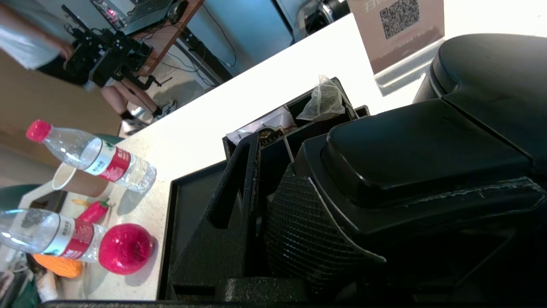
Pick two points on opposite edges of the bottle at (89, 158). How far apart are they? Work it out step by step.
Actual size ≈ 6.2 cm
Opposite edges: (84, 171), (98, 137)
Apparent size = √((98 - 84)² + (171 - 137)²) = 37 px
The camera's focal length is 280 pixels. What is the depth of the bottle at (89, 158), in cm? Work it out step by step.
Depth = focal length · actual size / apparent size = 280 · 6.2 / 37 = 46.9 cm
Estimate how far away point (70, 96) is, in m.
2.254
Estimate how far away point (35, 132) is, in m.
0.417
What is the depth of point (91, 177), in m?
0.589
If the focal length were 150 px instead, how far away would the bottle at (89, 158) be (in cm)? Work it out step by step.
Depth = focal length · actual size / apparent size = 150 · 6.2 / 37 = 25.1 cm
